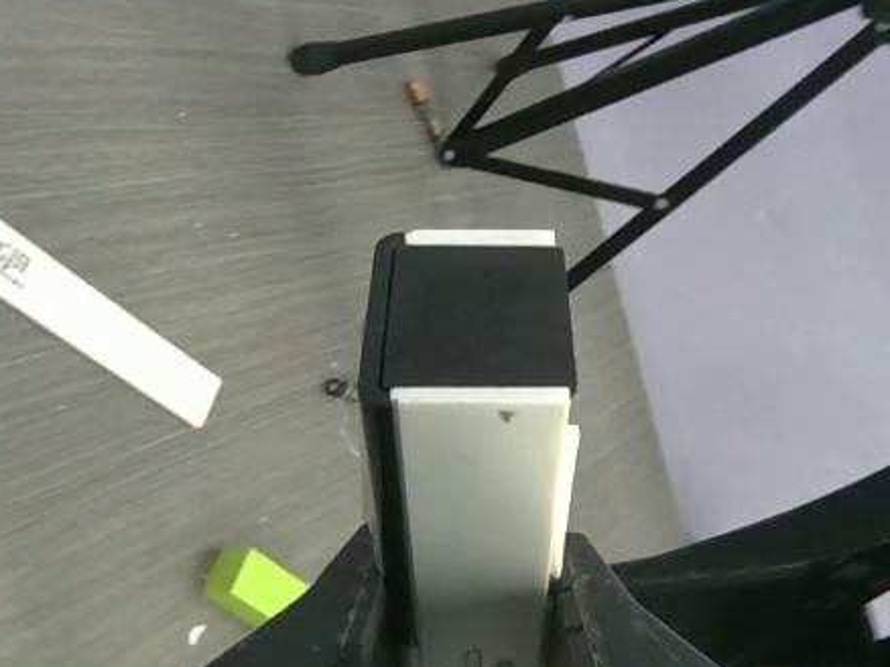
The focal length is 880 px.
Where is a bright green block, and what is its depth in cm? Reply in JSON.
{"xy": [252, 586], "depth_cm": 41.3}
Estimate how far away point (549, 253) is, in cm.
10.4
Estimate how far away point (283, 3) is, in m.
0.518
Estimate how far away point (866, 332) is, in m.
0.735
